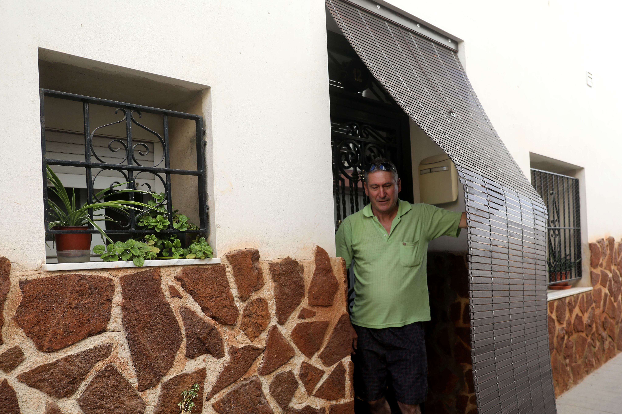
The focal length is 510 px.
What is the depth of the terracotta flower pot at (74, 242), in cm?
190.3
